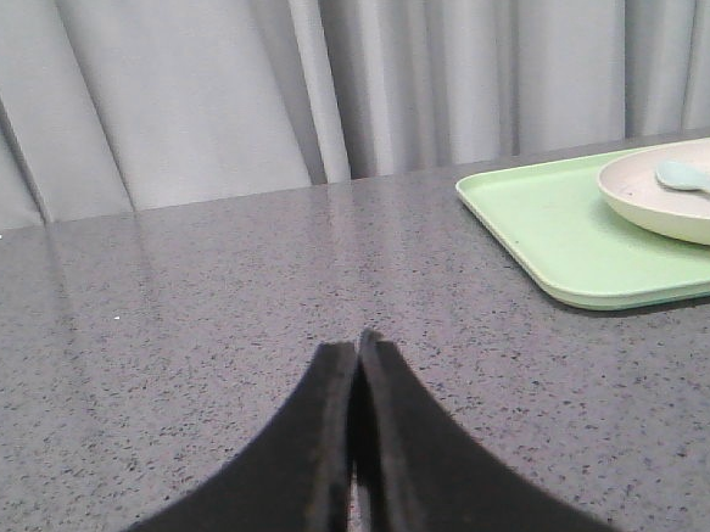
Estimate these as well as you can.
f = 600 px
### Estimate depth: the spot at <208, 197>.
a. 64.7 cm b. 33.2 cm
a

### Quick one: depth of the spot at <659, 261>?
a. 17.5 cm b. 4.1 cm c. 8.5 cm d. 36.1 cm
d

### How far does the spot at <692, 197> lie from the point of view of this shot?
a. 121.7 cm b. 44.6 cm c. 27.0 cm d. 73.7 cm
b

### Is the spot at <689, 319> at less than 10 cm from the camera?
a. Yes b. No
b

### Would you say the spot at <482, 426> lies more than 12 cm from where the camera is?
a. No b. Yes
b

